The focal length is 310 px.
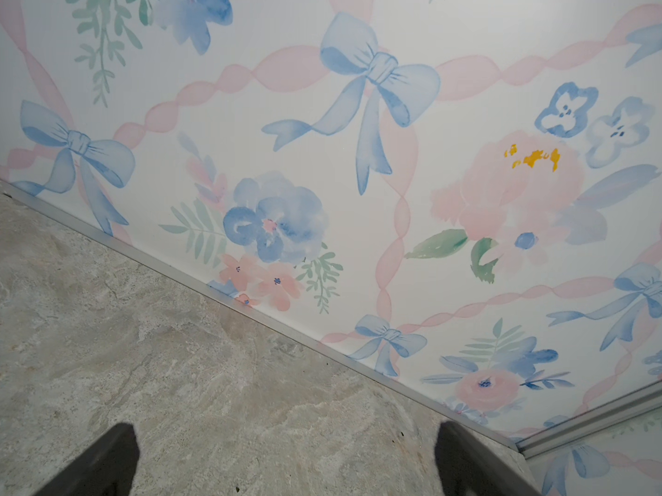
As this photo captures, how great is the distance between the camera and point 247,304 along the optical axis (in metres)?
0.53

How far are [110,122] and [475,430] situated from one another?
861 millimetres

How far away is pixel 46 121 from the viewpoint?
14.05 inches

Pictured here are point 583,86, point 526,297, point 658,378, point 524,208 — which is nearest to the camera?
point 583,86

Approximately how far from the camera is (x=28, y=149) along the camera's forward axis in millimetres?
372

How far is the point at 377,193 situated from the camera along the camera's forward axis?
0.45m

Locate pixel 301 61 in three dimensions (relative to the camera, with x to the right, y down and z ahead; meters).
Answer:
(-0.035, -0.196, 0.355)

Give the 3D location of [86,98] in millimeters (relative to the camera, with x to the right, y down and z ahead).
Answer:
(-300, -172, 349)

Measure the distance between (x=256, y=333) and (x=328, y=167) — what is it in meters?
0.27

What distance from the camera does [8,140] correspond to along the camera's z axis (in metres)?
0.36

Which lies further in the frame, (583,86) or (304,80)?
(583,86)

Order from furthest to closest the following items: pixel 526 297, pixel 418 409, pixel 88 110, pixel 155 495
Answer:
pixel 418 409
pixel 526 297
pixel 88 110
pixel 155 495

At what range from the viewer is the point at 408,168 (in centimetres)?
43.3

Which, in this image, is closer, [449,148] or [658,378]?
[449,148]

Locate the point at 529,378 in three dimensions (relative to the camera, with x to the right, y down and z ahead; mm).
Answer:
(395, 249, 688)

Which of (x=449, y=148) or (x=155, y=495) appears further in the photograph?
(x=449, y=148)

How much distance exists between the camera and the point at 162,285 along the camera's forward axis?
1.409 ft

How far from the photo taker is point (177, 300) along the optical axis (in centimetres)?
43.0

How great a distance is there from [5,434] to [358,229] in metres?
0.44

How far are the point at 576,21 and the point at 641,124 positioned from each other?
0.506ft

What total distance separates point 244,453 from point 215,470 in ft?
0.14

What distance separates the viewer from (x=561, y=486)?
0.75m
